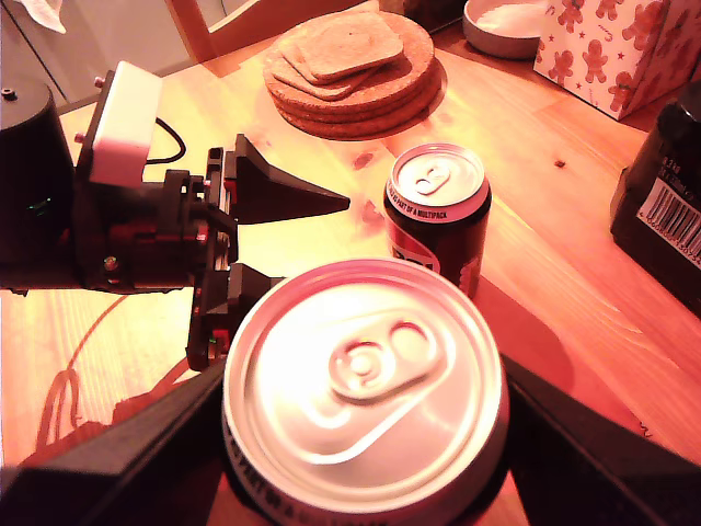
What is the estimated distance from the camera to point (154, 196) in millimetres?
276

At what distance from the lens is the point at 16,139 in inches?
8.27

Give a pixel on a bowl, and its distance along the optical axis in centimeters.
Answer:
(504, 26), 56.9 centimeters

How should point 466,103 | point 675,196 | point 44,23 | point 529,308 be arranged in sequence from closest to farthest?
point 675,196 → point 529,308 → point 466,103 → point 44,23

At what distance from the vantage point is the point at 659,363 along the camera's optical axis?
1.073 feet

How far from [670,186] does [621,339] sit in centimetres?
10.5

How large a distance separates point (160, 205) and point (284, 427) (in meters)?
0.213

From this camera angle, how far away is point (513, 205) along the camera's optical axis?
42.3 cm

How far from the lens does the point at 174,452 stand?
91 mm

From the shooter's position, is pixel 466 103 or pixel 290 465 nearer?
pixel 290 465

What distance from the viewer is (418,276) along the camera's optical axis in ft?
0.373

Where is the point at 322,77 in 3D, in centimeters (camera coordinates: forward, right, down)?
(48.1, -3.4, -18.2)

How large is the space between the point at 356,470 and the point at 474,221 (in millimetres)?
221

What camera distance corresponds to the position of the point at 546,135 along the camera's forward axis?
47.1 centimetres

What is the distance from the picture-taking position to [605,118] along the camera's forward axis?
18.72 inches

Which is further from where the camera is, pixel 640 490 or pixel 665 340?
pixel 665 340

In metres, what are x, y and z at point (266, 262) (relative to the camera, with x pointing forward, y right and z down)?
(0.412, -0.076, -0.003)

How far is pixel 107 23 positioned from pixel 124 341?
5.157 feet
